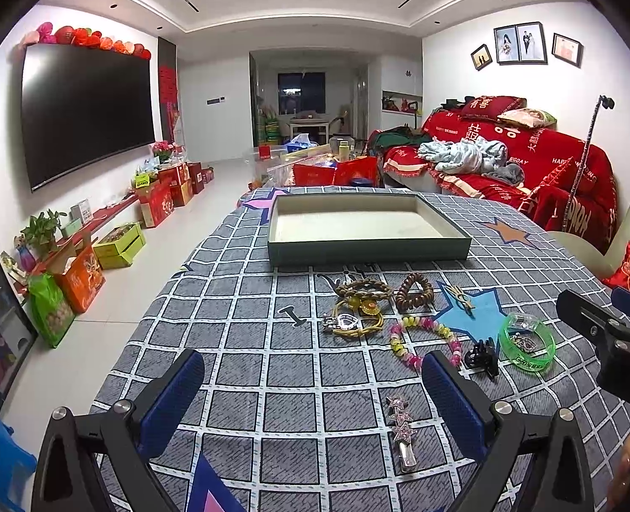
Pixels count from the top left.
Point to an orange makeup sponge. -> not in this picture
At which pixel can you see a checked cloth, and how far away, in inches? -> (242,367), 7.8 inches
